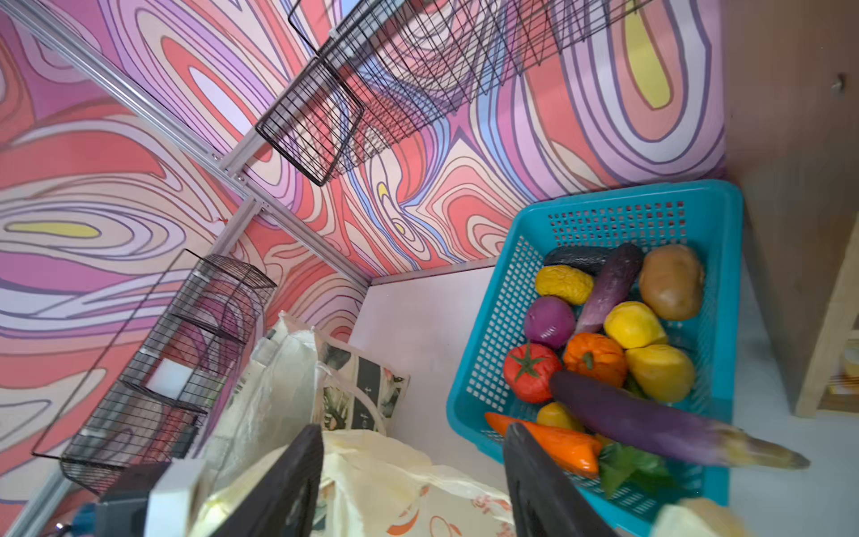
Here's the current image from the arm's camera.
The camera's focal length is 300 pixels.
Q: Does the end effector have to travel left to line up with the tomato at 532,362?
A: Nope.
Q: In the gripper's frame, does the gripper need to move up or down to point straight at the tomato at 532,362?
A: Shift down.
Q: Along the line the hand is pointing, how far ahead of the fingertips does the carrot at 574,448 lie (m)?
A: 0.132 metres forward.
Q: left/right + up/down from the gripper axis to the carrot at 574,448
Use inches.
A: It's 6.6 inches right and 8.1 inches down.
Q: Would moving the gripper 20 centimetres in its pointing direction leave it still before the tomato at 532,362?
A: Yep.
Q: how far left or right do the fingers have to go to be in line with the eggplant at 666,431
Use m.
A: Best guess: 0.208 metres right.
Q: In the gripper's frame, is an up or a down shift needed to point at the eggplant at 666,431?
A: You'd move down.
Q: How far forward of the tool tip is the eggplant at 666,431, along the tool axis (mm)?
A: 97 millimetres or so.
